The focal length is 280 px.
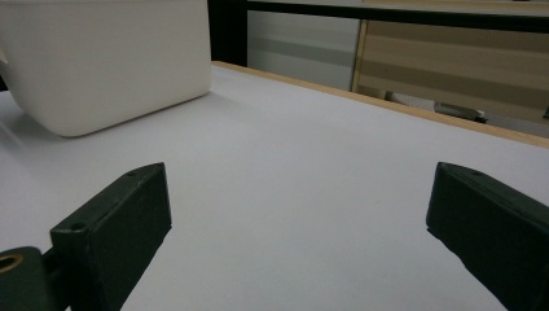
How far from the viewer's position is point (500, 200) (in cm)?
7.2

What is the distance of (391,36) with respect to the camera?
1.331 metres

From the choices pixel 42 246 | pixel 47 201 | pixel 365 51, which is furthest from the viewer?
pixel 365 51

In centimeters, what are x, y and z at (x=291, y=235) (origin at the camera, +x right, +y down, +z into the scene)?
(1.3, 6.0, 21.1)

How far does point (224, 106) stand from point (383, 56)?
1.219 meters

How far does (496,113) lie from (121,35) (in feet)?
4.692

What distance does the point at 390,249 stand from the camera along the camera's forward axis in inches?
7.87

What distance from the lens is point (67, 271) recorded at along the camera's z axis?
5.9 cm

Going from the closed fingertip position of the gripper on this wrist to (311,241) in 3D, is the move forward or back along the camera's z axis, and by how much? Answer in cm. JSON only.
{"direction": "forward", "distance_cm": 9.4}

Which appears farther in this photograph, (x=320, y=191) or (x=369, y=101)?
(x=369, y=101)

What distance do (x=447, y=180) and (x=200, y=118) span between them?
351 millimetres

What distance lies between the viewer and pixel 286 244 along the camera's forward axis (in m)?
0.204

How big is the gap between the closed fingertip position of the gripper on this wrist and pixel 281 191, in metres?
0.147

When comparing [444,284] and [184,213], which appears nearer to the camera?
[444,284]

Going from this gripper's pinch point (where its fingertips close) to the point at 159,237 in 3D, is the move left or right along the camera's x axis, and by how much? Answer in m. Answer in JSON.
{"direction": "left", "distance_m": 0.044}

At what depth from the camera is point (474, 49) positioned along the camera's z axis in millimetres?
1151

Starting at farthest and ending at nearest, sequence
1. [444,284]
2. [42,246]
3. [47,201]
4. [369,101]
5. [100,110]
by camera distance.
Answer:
1. [369,101]
2. [100,110]
3. [47,201]
4. [42,246]
5. [444,284]

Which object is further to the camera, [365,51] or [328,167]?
[365,51]

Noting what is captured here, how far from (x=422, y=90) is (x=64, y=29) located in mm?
1421

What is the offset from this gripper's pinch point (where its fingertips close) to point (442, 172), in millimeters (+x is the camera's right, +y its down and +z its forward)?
(44, -1, -24)

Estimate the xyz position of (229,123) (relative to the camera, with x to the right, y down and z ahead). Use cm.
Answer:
(-5.9, -4.2, 37.9)

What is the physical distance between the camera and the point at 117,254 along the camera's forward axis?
2.61 inches

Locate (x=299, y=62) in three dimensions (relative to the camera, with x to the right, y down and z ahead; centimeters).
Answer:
(15.2, -54.5, 166.3)

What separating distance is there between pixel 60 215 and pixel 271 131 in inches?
9.06

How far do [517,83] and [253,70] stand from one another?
1131 mm

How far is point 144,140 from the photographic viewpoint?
33.6 cm

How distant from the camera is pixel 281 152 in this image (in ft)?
1.036
